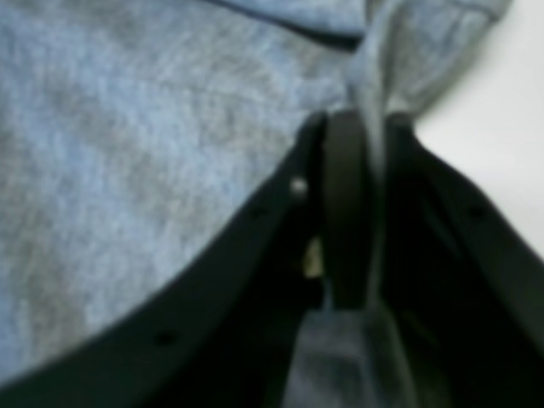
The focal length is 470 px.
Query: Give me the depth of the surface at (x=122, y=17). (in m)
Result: 0.144 metres
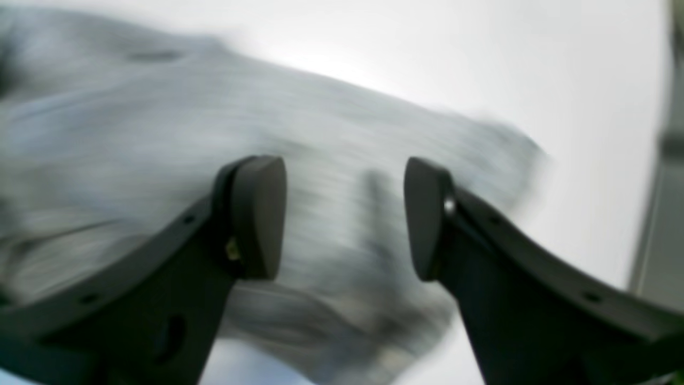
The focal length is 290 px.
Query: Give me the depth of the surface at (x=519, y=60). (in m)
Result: 0.191 metres
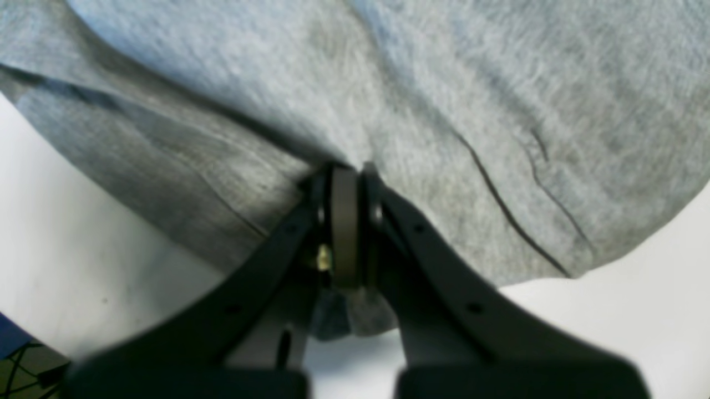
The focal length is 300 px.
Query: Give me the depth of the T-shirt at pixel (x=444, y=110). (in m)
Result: 0.125 metres
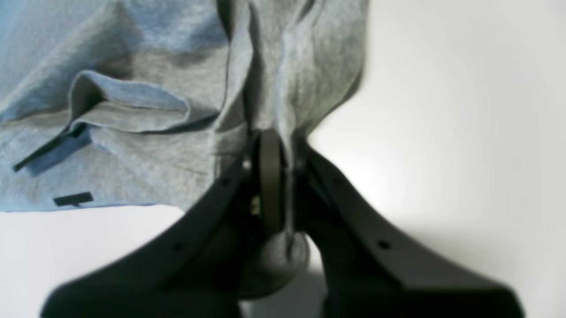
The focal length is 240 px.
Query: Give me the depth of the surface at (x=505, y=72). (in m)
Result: 0.130 metres
